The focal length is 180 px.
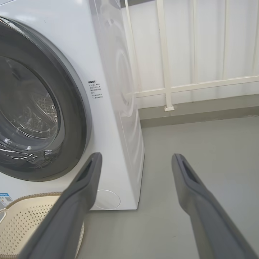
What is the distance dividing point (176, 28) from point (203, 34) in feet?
0.519

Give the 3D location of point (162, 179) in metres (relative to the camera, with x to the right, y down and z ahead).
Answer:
(0.139, 0.208, 0.743)

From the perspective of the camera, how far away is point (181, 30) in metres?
0.998

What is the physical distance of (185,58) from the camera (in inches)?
41.68

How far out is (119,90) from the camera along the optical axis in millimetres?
520

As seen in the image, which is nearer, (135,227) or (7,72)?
(7,72)

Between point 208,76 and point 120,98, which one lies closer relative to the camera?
point 120,98

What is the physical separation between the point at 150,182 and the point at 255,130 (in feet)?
2.102

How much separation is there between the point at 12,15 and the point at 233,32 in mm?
1066

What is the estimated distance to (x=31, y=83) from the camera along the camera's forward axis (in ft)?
1.565

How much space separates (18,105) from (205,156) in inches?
30.27

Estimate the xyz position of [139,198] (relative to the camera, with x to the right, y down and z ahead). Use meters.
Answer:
(0.038, 0.260, 0.674)

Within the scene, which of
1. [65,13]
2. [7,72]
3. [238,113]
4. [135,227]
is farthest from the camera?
[238,113]

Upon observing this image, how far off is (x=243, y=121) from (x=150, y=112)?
0.553 m

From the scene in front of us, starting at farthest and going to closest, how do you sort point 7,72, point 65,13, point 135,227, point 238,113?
point 238,113 > point 135,227 > point 7,72 > point 65,13

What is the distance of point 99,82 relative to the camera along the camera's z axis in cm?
42.5

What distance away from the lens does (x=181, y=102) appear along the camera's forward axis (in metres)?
1.209

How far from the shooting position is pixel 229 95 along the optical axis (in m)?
1.161

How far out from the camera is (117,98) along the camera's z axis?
49.7 centimetres

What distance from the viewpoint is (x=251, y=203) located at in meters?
0.555

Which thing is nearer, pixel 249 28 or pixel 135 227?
pixel 135 227

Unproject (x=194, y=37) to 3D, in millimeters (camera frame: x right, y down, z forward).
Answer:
(372, -525, 1000)

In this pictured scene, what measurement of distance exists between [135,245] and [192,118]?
0.803m
